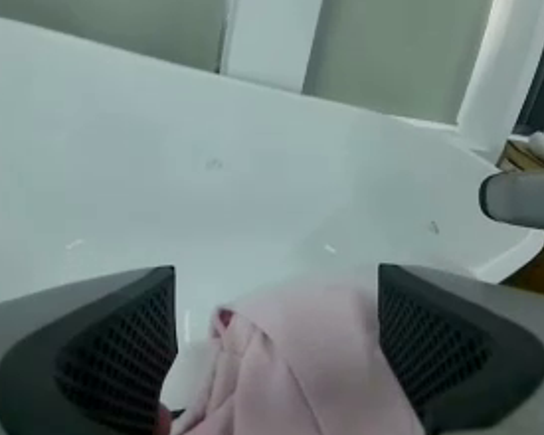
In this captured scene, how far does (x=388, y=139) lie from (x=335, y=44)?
36.0 centimetres

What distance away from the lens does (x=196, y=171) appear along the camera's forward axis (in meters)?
0.713

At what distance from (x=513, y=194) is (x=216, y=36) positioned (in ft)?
2.726

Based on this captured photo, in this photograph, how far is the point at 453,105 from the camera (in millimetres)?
1058

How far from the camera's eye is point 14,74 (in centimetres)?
46.7

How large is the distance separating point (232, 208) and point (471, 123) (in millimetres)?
1006

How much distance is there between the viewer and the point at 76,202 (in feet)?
2.076

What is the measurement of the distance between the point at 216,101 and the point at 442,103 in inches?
36.54

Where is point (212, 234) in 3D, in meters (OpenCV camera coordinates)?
(-0.151, 0.046, 0.782)

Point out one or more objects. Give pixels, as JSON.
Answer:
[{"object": "cloth", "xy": [299, 420]}]

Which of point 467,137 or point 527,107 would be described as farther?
point 527,107

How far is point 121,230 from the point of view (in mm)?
701

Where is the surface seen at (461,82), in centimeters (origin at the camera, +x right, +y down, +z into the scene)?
(77.8, -50.6, 99.3)

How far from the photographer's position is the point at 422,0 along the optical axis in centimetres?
75.6

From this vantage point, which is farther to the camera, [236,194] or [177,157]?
[236,194]

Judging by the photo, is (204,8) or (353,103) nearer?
(204,8)

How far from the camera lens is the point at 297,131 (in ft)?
2.417

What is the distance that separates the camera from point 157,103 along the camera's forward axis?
61.6 cm
